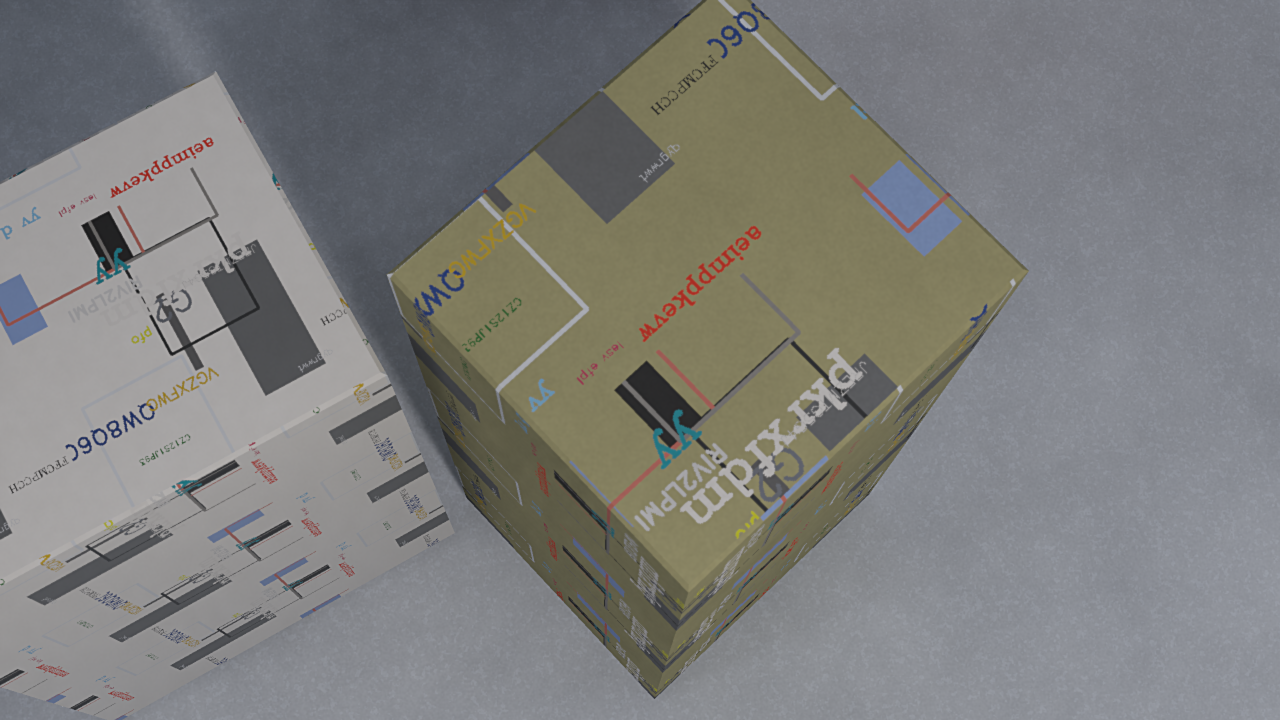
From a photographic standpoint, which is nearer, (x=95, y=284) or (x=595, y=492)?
(x=595, y=492)

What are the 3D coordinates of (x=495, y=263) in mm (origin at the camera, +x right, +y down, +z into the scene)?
(-23, -15, 311)

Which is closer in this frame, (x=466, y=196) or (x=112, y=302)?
(x=112, y=302)

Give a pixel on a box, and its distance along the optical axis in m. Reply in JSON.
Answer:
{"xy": [694, 331], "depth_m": 0.309}

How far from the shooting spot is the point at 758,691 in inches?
19.20

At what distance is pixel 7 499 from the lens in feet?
1.083

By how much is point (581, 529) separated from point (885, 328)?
0.073 metres

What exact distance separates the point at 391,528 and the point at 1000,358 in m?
0.166

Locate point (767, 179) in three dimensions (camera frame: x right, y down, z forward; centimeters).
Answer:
(2.0, -2.9, 31.6)

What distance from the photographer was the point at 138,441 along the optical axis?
0.333 metres

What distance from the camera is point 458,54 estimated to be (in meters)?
0.529

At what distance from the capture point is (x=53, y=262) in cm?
34.1

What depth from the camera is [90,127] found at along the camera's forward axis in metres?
0.521

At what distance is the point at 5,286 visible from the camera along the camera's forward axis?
1.114 feet

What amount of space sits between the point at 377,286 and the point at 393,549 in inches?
2.99

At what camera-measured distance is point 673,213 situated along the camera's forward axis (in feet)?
1.030

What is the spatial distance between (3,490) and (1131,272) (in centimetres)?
30.4

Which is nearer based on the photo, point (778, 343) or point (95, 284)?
point (778, 343)
